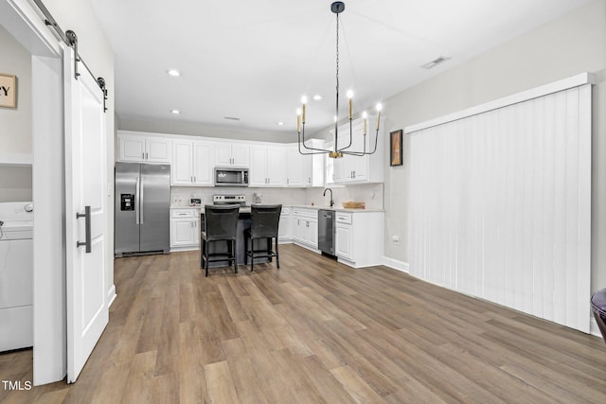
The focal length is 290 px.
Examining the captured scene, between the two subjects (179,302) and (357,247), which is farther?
(357,247)

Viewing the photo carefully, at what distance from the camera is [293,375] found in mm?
1820

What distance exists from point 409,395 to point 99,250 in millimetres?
2418

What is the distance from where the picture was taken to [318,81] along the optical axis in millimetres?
4145

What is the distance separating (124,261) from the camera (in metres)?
4.91

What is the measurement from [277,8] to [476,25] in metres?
1.88

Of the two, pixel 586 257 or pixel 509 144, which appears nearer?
pixel 586 257

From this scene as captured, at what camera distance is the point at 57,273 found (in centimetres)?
171

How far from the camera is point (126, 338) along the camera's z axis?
228 cm

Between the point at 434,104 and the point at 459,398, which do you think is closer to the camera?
the point at 459,398

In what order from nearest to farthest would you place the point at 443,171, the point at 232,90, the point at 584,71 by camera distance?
the point at 584,71
the point at 443,171
the point at 232,90

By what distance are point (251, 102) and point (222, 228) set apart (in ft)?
7.73

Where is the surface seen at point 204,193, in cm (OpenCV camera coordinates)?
(-223, -19, 654)

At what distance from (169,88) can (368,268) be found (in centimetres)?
414

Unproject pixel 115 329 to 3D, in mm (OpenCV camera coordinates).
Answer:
(-1569, 1073, 2414)

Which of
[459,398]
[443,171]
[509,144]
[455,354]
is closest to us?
[459,398]

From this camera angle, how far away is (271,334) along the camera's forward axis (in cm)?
236

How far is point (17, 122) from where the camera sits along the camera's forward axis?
2.26 m

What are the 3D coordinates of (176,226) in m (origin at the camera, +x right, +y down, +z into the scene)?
(-2.50, 0.49, 5.70)

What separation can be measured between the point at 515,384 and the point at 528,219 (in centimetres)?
169

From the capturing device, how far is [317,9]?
252 cm

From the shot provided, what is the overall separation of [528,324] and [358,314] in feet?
4.95

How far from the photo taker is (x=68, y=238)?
171 centimetres
